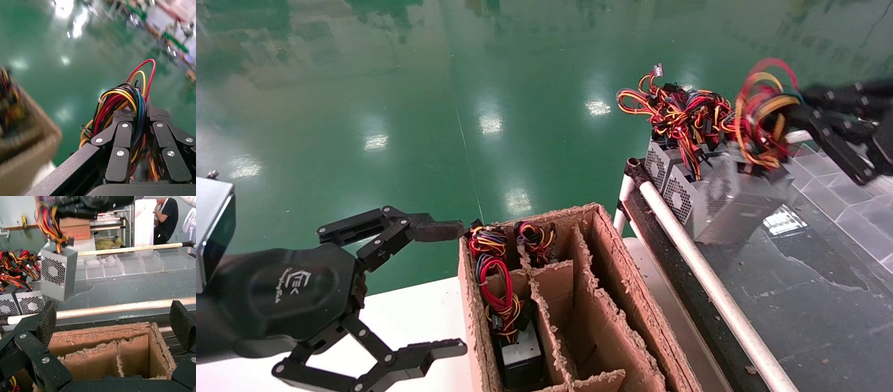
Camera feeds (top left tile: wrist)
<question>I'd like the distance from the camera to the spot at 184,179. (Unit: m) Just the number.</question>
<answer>0.068</answer>
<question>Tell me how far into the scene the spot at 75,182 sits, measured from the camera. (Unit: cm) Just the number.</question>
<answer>8.3</answer>
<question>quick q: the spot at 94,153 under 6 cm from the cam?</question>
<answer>No.</answer>
